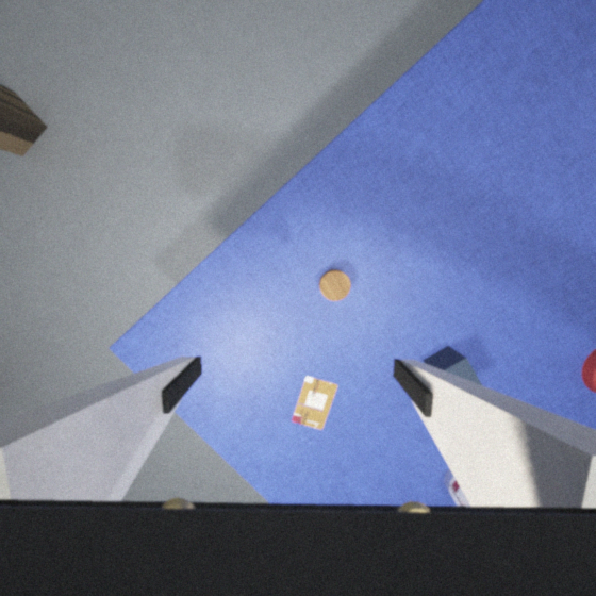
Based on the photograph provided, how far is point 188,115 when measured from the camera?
1.070 metres

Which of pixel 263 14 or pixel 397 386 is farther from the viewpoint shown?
pixel 263 14

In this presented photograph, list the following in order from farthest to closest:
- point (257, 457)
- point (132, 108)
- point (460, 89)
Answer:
point (132, 108)
point (257, 457)
point (460, 89)

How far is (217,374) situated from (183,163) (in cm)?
104.0

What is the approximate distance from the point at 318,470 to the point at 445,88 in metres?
0.598

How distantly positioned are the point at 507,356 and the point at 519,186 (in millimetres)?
246

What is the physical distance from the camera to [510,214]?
36.2cm

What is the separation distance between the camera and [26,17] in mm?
1014

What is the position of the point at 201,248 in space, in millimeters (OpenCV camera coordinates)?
(-434, -223, 1174)

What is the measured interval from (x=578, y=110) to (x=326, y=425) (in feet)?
1.835

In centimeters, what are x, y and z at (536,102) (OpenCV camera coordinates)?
(30.7, -25.1, 33.5)

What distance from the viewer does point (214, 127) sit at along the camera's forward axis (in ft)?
3.531

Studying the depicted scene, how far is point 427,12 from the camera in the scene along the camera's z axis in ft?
3.229

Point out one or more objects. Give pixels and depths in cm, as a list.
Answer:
- block (452,364): 36.0 cm
- cylinder (334,284): 36.3 cm
- card (314,402): 42.4 cm

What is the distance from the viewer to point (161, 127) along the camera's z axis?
1080mm

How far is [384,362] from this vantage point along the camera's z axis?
408mm

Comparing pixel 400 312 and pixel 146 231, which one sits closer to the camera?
pixel 400 312

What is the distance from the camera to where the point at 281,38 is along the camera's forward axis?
1011mm
